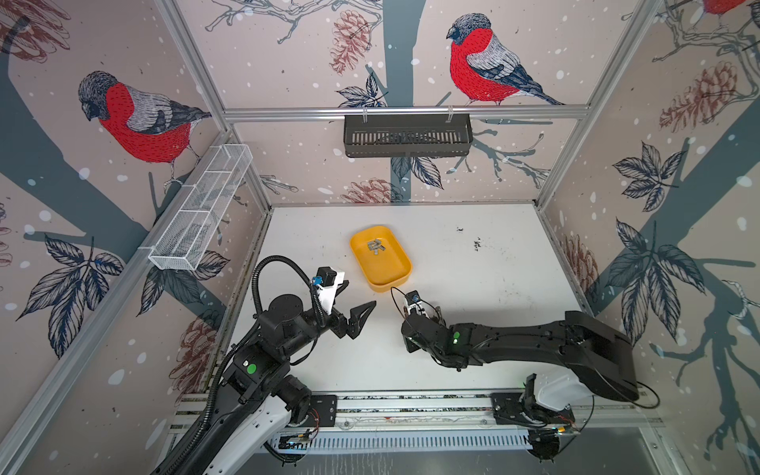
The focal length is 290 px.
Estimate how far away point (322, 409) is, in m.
0.747
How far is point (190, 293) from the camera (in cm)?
82.5
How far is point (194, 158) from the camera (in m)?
0.862
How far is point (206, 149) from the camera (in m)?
0.896
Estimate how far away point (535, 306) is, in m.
0.937
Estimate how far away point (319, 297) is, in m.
0.567
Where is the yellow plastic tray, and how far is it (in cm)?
(386, 267), 103.5 cm
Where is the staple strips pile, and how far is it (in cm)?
(376, 244), 109.4 cm
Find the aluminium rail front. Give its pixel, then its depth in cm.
(454, 412), 75.9 cm
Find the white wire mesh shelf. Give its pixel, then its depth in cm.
(181, 245), 71.1 cm
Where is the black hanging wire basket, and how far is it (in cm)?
(451, 135), 95.2 cm
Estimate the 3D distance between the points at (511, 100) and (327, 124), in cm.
61.9
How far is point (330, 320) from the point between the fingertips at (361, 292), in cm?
10.8
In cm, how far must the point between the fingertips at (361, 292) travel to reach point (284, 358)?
21.7
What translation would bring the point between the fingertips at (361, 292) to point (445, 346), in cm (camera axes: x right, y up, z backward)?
18.8, -11.0, 3.8
